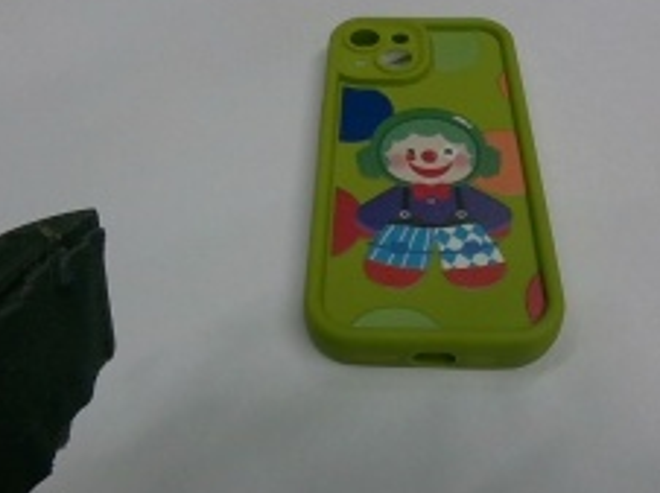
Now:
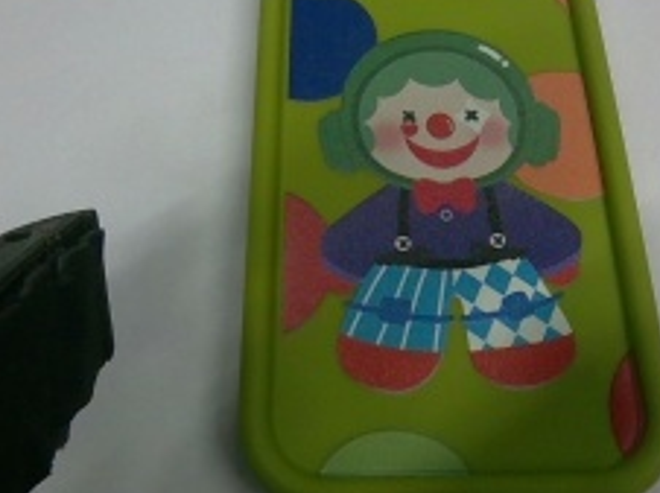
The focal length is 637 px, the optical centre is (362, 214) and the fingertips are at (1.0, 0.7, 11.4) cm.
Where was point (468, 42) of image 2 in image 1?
[448, 114]
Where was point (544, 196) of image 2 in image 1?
[491, 193]
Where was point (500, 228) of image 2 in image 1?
[463, 208]
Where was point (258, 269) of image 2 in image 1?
[318, 224]
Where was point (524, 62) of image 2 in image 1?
[481, 125]
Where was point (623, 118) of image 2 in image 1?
[540, 154]
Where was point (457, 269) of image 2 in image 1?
[436, 228]
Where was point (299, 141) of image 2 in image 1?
[345, 162]
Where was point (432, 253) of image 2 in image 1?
[422, 220]
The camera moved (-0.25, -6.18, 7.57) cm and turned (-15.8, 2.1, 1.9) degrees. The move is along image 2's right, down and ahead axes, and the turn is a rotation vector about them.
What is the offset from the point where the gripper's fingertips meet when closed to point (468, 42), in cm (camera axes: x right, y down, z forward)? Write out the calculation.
Match in image 1: (448, 114)
Lens distortion: small
Corrected for the turn = (448, 114) rotated by (15.8, -2.1, -1.9) degrees = (424, -81)
Parallax in y = -81 - 42 = -123 px
Pixels from centre = -81 - 214 = -295 px
Depth = (focal length * move down - pixels from centre * move ahead) / parallax = (637 * (-6.18) - (-295) * 7.57) / (-123) = (-3936.66 - (-2233.15)) / (-123) = -1703.51 / (-123) = 13.8 cm
Right of the camera = (x - centre x) * depth / focal length = (468 - 362) * 13.8 / 637 = 2.3 cm
Down from the camera = (y - centre y) * depth / focal length = (42 - 214) * 13.8 / 637 = -3.7 cm
Offset = (right, down, depth) - fingertips = (2.3, -3.7, 13.8) - (1.0, 0.7, 11.4) = (1.3, -4.4, 2.4) cm
Between the fingers? no
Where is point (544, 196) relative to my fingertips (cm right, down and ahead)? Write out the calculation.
Match in image 1: (491, 193)
Lens distortion: small
Corrected for the turn = (491, 193) rotated by (15.8, -2.1, -1.9) degrees = (469, 7)
Parallax in y = 7 - 196 = -189 px
Pixels from centre = 7 - 214 = -207 px
Depth = (focal length * move down - pixels from centre * move ahead) / parallax = (637 * (-6.18) - (-207) * 7.57) / (-189) = (-3936.66 - (-1566.99)) / (-189) = -2369.67 / (-189) = 12.5 cm
Right of the camera = (x - centre x) * depth / focal length = (544 - 362) * 12.5 / 637 = 3.6 cm
Down from the camera = (y - centre y) * depth / focal length = (196 - 214) * 12.5 / 637 = -0.4 cm
Offset = (right, down, depth) - fingertips = (3.6, -0.4, 12.5) - (1.0, 0.7, 11.4) = (2.6, -1.1, 1.1) cm
Between the fingers? maybe
